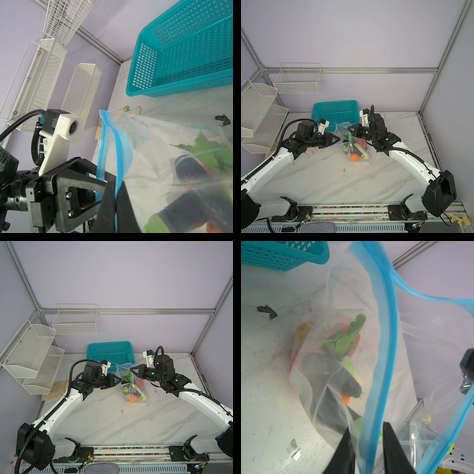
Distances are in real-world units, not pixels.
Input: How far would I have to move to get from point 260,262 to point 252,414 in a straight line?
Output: approx. 24.7 cm
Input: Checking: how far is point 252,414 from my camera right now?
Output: approx. 23.8 cm
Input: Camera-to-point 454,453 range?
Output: approx. 36.7 cm
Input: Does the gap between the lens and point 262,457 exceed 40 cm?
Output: no
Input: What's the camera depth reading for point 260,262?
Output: approx. 25.0 cm
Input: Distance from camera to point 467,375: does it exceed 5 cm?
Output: yes
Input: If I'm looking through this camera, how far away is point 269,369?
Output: approx. 26.2 cm
